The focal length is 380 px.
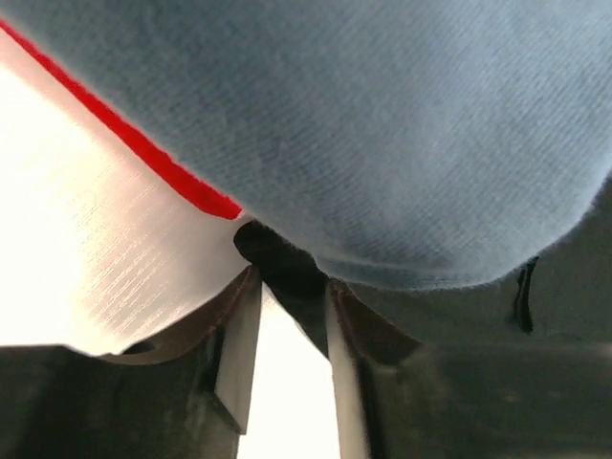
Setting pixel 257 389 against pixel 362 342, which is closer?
pixel 362 342

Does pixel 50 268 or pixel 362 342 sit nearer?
pixel 362 342

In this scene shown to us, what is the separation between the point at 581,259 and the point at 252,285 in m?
0.206

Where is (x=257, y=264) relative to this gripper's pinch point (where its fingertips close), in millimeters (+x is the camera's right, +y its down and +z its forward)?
(-14, -6, 3)

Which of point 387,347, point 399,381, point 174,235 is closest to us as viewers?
point 399,381

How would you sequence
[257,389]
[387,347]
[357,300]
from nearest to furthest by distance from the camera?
1. [387,347]
2. [357,300]
3. [257,389]

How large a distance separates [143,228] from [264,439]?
0.113 metres

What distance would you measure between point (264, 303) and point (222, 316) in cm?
6.2

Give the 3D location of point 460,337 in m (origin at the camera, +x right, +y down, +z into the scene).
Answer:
(0.082, 0.055, 0.200)

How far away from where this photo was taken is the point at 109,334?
13.6 cm

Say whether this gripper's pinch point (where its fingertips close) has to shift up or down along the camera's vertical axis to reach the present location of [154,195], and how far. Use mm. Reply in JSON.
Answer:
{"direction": "up", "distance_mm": 32}

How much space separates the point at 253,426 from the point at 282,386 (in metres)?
0.022

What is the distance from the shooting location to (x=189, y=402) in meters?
0.066

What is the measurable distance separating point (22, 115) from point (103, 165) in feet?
0.084

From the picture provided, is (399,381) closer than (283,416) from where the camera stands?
Yes

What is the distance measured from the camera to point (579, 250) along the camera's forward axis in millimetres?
224

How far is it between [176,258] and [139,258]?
13 millimetres

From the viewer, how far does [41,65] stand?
4.37 inches

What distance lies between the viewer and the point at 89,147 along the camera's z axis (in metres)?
0.121

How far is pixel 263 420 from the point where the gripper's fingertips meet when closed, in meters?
0.072

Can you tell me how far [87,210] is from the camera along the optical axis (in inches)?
4.92

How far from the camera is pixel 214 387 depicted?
3.25 inches

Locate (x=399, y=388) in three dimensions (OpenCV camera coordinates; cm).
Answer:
(1.1, 1.9, 4.5)

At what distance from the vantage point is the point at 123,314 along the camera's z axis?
0.448 ft

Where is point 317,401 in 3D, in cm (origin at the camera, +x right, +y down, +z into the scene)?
(0.5, 8.1, 18.1)

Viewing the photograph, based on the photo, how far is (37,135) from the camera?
0.115 m

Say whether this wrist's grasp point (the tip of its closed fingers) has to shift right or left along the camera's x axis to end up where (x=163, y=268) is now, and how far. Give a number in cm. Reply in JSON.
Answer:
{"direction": "left", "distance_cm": 4.7}
